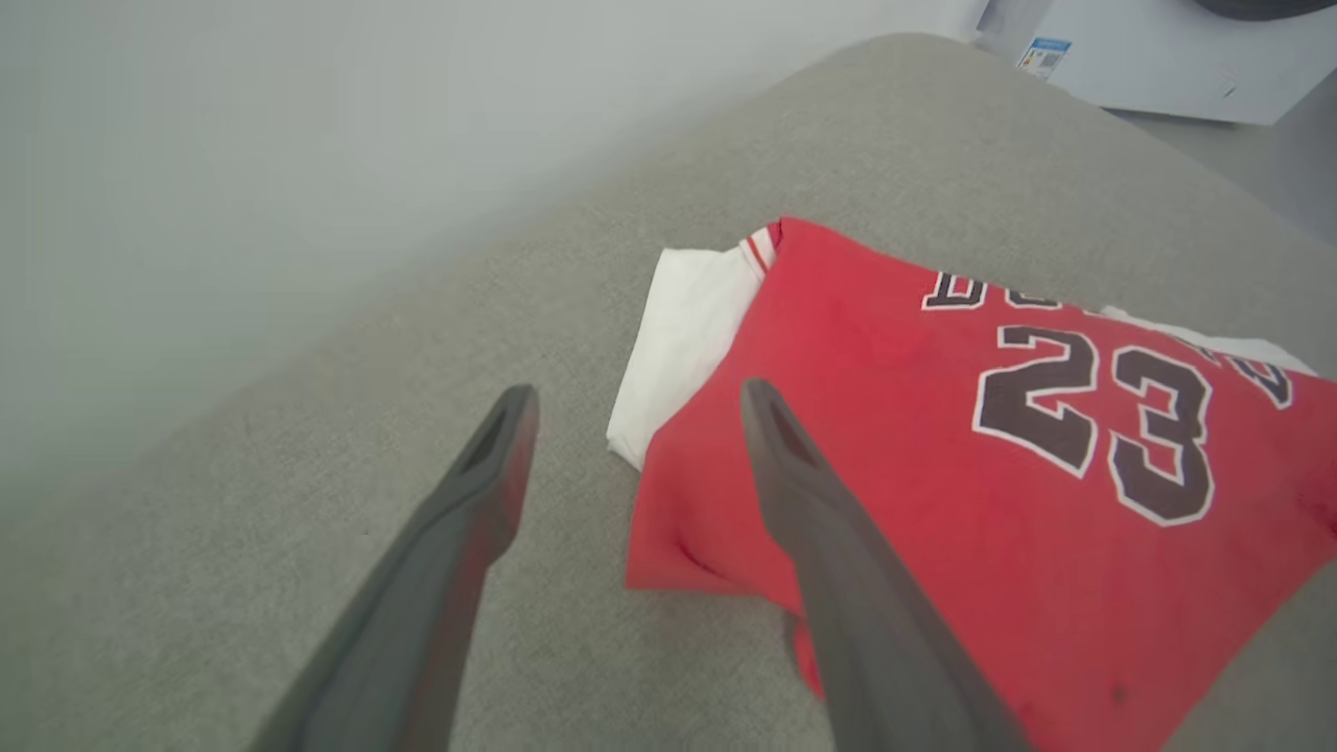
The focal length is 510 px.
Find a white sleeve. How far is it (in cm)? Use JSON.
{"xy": [707, 280], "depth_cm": 27.9}
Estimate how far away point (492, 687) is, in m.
0.186
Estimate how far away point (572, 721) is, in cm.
18.1
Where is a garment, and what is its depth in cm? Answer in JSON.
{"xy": [1083, 466], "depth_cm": 18.3}
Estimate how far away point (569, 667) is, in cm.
18.9
